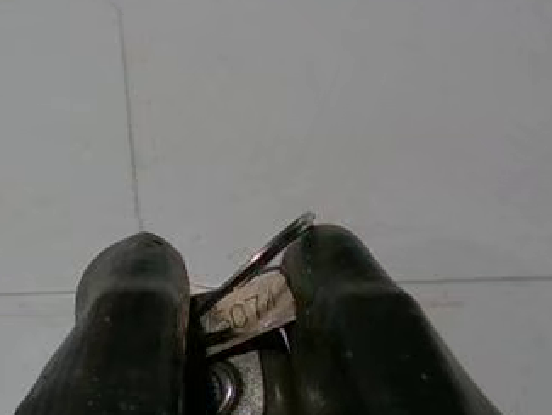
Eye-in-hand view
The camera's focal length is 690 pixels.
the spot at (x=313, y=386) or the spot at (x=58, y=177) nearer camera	spot at (x=313, y=386)
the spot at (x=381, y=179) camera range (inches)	5.5
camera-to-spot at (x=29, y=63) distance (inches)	6.7
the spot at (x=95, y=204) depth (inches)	5.3
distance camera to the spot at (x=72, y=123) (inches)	6.0
